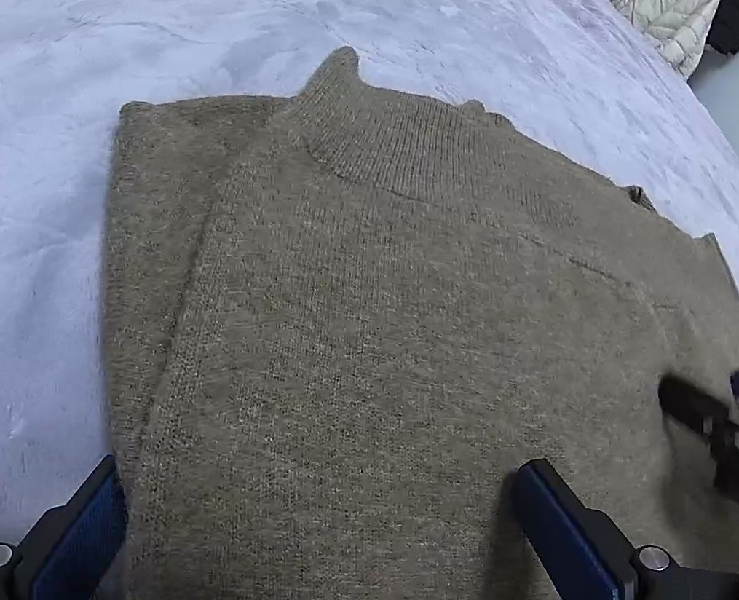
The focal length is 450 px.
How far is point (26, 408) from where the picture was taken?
0.077 m

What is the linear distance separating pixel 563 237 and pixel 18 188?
201 millimetres

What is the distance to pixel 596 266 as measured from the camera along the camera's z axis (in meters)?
0.177

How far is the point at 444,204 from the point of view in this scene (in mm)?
152

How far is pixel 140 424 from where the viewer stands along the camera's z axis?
81 millimetres

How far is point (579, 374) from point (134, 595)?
14.1 cm

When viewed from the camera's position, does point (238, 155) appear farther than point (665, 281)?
No

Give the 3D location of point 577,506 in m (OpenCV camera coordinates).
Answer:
(0.047, 0.044, 0.083)

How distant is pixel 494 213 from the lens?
162 mm

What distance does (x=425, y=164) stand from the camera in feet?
0.525

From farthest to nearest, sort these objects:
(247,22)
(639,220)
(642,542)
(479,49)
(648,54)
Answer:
(648,54) → (479,49) → (639,220) → (247,22) → (642,542)

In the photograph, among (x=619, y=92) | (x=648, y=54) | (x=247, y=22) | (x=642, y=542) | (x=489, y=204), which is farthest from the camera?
(x=648, y=54)

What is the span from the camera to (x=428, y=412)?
108 mm

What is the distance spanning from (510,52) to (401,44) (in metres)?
0.113

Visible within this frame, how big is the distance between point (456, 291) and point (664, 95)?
0.676m

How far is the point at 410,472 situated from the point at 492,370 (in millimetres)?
40

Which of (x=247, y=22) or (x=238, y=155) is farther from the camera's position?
(x=247, y=22)

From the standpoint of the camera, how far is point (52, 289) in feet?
0.307

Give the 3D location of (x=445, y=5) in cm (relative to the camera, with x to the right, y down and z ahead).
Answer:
(6.2, -22.4, 28.6)

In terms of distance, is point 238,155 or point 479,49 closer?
point 238,155

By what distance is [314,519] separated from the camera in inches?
3.28

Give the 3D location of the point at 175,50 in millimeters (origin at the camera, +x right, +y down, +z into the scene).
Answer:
(-82, -112, 163)

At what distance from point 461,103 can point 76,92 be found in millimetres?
179
